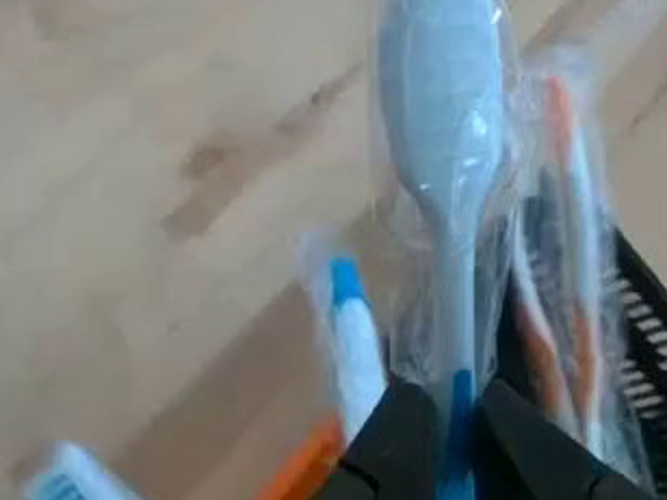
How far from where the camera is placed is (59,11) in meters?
0.27

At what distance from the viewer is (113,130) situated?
0.26m

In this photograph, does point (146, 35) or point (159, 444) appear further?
point (146, 35)

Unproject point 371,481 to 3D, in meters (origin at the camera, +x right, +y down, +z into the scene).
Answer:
(0.004, 0.024, 0.071)

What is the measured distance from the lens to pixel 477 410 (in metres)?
0.09

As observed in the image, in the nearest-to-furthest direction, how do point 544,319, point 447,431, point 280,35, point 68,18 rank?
point 447,431 < point 544,319 < point 68,18 < point 280,35

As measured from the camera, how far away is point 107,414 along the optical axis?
0.23 meters

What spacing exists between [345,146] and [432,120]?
195 millimetres

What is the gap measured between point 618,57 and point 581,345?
8.29 inches

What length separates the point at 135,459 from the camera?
22.9 centimetres

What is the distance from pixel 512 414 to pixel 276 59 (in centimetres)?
23.3

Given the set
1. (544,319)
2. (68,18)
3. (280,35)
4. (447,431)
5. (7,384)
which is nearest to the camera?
(447,431)

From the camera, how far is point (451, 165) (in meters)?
0.10

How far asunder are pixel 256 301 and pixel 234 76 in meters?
0.09

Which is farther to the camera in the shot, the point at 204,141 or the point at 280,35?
the point at 280,35

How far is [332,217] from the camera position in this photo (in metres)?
0.28

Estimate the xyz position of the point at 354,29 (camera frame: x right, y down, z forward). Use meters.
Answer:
(0.010, -0.097, 0.314)

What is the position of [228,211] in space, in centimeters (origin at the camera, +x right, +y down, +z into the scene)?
(-3.9, -1.4, 26.7)

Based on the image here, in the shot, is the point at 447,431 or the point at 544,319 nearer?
the point at 447,431

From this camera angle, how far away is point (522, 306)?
245 millimetres

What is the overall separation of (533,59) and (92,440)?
0.883 ft

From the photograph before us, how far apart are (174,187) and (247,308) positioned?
52 mm

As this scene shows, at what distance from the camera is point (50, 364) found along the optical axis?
0.23 metres
